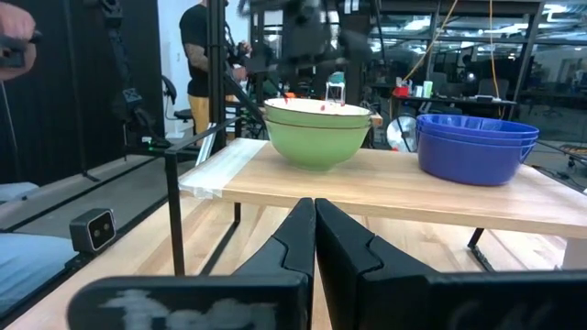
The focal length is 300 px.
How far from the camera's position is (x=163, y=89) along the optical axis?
8.910 ft

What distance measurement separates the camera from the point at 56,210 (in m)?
1.672

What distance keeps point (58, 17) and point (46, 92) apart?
470mm

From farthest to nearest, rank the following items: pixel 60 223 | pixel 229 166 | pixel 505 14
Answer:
pixel 505 14 → pixel 60 223 → pixel 229 166

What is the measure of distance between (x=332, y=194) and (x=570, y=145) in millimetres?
4180

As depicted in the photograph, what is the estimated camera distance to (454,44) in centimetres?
308.6

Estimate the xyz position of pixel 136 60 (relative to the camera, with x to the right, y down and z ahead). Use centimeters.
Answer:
(-127.6, -85.4, 240.8)

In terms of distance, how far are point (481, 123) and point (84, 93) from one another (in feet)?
7.903

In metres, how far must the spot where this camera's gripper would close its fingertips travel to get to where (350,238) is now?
0.034

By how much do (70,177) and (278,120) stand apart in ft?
7.531

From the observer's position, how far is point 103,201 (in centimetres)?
179.7

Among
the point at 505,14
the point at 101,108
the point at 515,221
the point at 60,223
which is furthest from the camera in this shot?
the point at 505,14

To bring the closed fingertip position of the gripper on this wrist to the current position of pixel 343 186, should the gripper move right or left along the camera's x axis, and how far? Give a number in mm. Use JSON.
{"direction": "right", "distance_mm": 39}

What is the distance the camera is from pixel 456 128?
31.0 cm

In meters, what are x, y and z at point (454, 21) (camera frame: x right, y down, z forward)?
(1.654, -1.480, 3.028)

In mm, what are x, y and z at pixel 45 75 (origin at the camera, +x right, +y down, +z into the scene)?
(-1503, -548, 1789)

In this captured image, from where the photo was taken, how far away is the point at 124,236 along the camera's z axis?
453 millimetres

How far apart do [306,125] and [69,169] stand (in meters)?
2.305

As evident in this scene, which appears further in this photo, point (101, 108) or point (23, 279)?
point (101, 108)

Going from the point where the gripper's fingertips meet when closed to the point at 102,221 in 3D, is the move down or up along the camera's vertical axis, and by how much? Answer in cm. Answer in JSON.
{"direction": "down", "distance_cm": 5.6}

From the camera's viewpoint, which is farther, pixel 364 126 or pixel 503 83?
pixel 503 83

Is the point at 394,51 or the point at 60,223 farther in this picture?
the point at 394,51

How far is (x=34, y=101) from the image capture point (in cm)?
175.1

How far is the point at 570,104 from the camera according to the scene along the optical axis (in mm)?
3112

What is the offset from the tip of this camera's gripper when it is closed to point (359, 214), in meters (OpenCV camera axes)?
(0.048, 0.024, 0.152)

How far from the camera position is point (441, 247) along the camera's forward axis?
45.8cm

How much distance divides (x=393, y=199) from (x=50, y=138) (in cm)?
228.7
